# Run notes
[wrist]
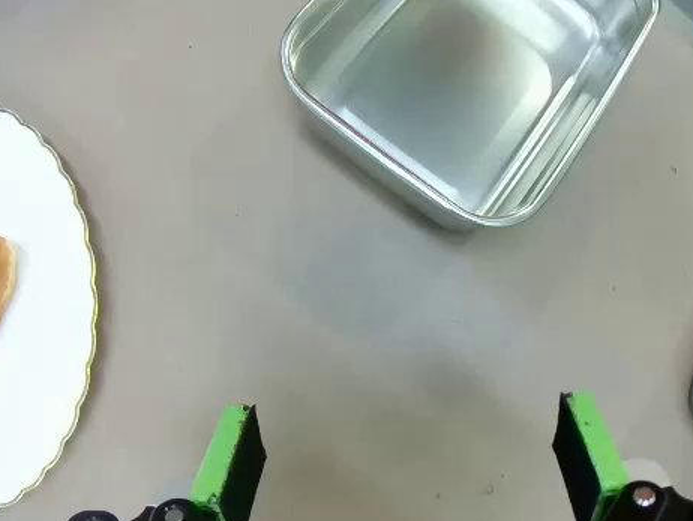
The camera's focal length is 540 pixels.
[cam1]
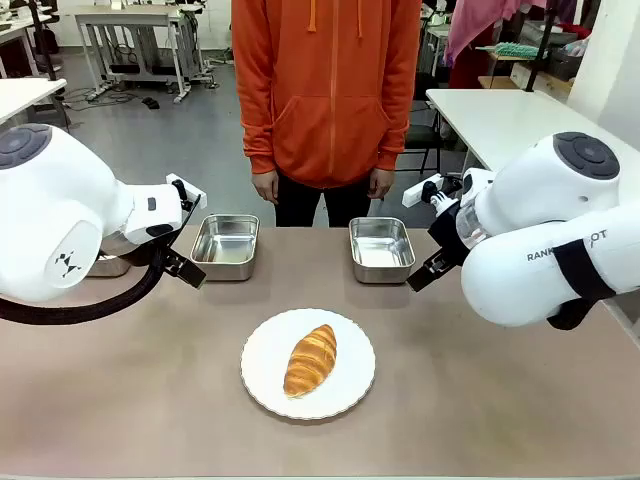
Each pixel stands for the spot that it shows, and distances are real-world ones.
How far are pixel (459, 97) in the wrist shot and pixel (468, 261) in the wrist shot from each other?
About 8.7 cm apart.
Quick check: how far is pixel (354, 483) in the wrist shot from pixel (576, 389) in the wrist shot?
Roughly 12.1 cm.
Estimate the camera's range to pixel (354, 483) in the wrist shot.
It's roughly 24.2 cm from the lens.
